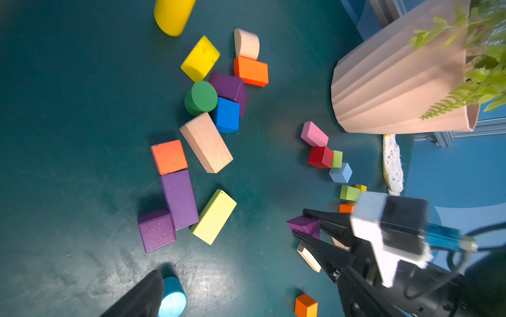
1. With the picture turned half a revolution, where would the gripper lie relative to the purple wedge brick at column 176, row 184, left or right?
Left.
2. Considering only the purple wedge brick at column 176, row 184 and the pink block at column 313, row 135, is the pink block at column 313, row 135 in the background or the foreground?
The background.
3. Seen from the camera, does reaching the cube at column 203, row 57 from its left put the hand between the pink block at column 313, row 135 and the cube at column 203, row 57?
No.
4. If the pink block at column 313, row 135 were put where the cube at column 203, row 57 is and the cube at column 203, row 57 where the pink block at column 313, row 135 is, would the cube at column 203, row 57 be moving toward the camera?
No.
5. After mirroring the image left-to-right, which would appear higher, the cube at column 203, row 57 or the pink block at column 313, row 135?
The cube.
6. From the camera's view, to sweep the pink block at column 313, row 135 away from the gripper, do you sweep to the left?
No.
